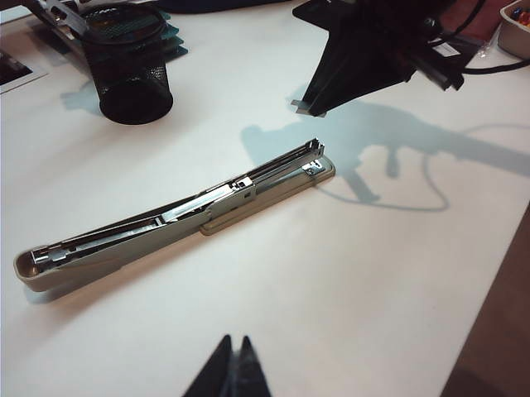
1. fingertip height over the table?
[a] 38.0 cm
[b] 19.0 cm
b
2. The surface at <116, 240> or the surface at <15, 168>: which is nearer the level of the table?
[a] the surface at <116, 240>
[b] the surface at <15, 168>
b
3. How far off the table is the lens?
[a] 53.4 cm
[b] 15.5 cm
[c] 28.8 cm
c
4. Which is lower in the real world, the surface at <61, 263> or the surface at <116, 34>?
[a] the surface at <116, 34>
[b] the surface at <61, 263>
b
